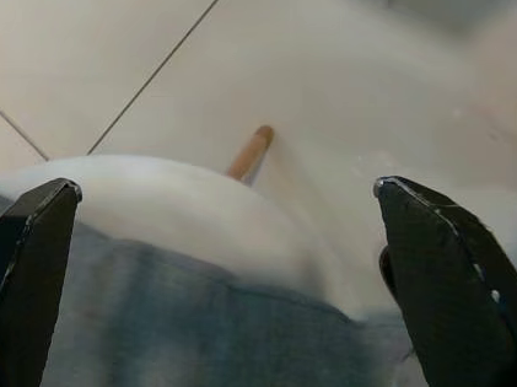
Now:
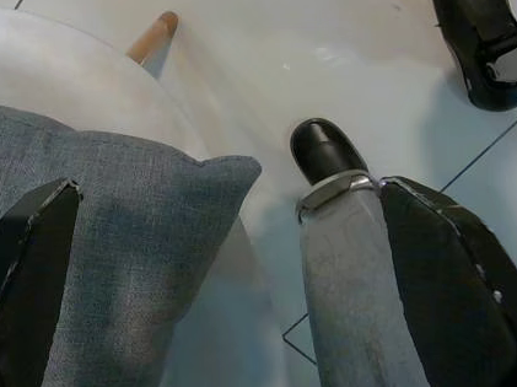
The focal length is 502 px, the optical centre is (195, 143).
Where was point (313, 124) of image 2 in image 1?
hidden
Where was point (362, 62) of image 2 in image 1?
[457, 188]
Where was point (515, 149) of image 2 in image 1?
out of view
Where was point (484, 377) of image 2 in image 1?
on the gripper
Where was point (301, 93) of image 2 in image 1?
hidden
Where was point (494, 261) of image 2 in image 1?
on the gripper
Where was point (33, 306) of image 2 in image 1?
on the gripper
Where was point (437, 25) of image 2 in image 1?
out of view
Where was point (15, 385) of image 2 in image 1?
on the gripper
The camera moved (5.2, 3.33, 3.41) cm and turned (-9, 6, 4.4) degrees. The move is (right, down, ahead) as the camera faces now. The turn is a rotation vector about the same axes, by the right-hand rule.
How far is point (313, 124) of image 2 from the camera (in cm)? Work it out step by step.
Same point in image 1: hidden, so can't triangulate
Depth ≈ 63.0 cm
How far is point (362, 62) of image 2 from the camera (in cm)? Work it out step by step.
Same point in image 1: (457, 188)
Lens distortion: small
Without the rotation = (457, 188) rotated by (9, -6, -4.4) degrees = (393, 91)
Disparity in x = 393 − 362 = 31 px
Pixels from centre = 393 − 195 = 198 px
Depth = (focal length × move right − pixels from centre × move ahead) ÷ disparity = (502 × 5.2 − 198 × 3.41) ÷ 31 = (2610.4 − 675.18) ÷ 31 = 1935.22 ÷ 31 = 62.4 cm
